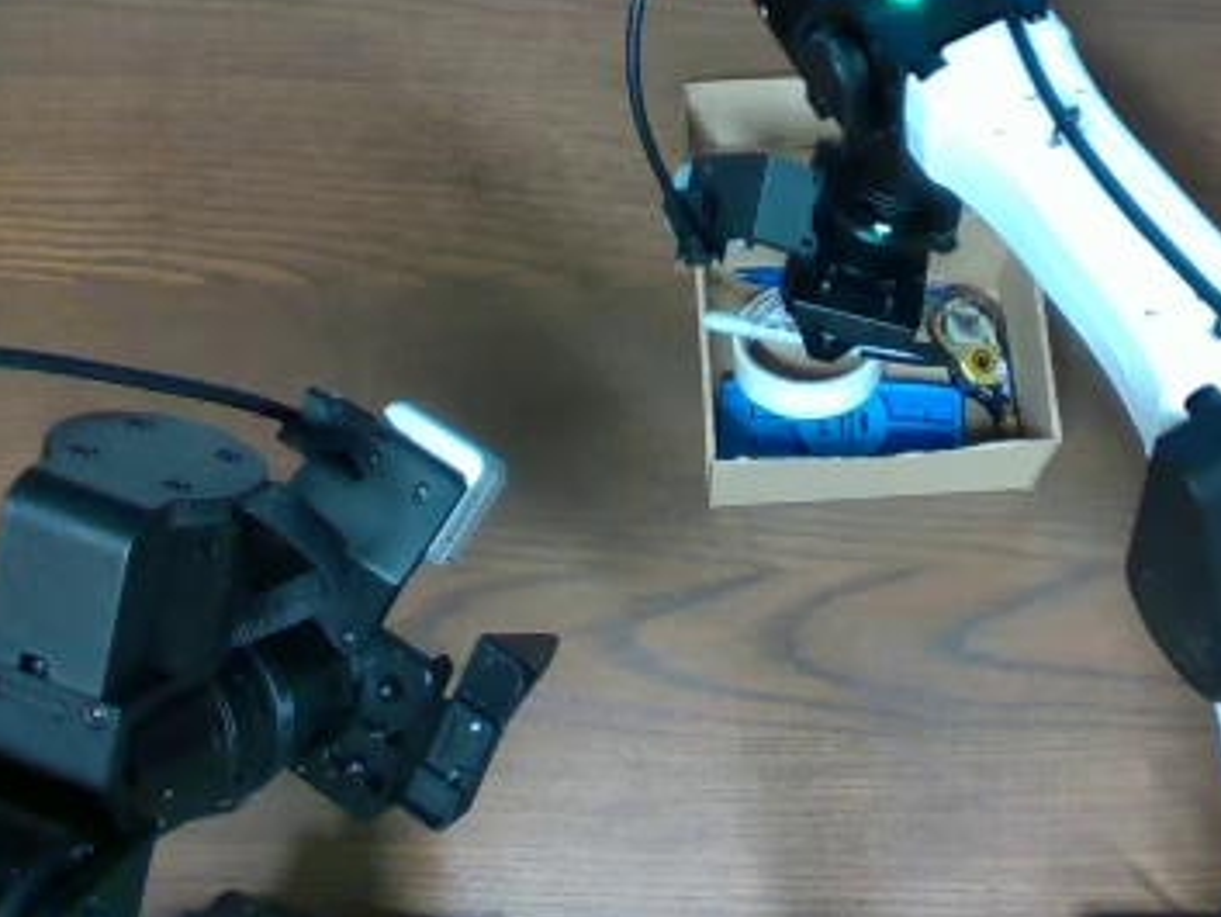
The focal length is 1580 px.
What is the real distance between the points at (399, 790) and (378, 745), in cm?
2.1
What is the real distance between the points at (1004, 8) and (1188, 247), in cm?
12.5
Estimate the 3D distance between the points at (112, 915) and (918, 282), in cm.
47.4
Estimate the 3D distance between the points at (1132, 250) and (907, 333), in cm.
21.8
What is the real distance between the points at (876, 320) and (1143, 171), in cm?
21.2
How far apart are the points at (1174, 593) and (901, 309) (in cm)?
24.6
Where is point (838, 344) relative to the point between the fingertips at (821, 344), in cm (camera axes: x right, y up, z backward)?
0.8, 0.0, 1.7
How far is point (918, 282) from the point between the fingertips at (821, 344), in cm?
10.4
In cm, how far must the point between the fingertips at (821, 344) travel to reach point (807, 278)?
10.7
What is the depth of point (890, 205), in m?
0.704
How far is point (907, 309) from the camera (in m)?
0.755
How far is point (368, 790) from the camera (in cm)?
52.2
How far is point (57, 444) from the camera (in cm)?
41.3
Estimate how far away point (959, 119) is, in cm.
58.0
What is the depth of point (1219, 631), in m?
0.525
